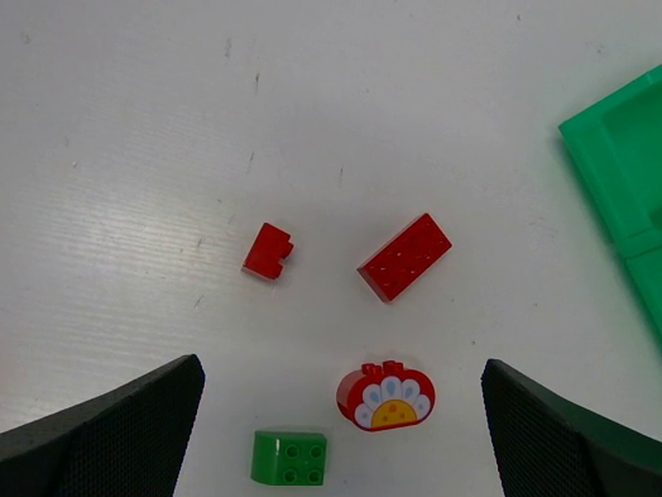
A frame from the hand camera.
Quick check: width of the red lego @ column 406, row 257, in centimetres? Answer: 3.2 centimetres
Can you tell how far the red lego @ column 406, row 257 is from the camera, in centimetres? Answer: 34.9 centimetres
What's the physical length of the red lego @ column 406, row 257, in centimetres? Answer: 6.6 centimetres
